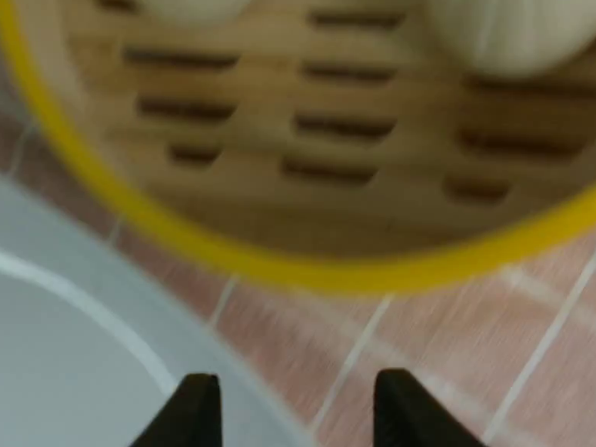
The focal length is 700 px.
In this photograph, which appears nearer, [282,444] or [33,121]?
[282,444]

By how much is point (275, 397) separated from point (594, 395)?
10.3 cm

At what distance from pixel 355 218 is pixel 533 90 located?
0.212 ft

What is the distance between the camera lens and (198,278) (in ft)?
0.842

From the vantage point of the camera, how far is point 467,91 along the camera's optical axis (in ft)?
0.715

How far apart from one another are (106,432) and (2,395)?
1.81 inches

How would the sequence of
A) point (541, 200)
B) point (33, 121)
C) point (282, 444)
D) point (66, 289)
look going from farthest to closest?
1. point (33, 121)
2. point (66, 289)
3. point (282, 444)
4. point (541, 200)

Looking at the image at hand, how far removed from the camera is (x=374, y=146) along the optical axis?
8.75 inches

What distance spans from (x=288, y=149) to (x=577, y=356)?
11.4cm

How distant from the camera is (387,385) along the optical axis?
0.355ft

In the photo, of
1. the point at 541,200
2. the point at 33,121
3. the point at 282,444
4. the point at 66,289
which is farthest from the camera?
the point at 33,121

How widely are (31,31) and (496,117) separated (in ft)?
0.483

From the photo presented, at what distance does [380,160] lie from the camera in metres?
0.221

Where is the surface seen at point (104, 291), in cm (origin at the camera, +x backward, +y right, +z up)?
(-25.4, -7.1, -2.5)

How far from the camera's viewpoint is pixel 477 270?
0.576ft

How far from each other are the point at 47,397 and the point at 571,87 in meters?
0.210

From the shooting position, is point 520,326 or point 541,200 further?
point 520,326

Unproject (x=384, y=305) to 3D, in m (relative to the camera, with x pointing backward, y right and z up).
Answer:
(-0.242, 0.030, -0.029)

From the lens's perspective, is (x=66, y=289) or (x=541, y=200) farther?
(x=66, y=289)

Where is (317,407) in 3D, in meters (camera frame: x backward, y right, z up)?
(-0.243, 0.007, -0.064)

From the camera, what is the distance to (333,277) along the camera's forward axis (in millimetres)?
184

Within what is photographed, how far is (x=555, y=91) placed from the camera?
8.39 inches

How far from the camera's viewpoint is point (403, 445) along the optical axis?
0.311 ft
